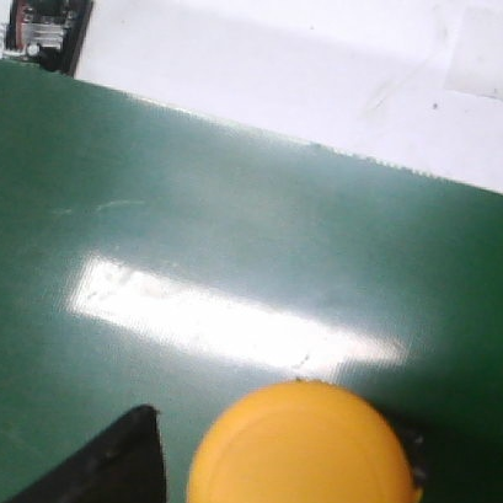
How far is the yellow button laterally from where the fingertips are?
left 0.010 m
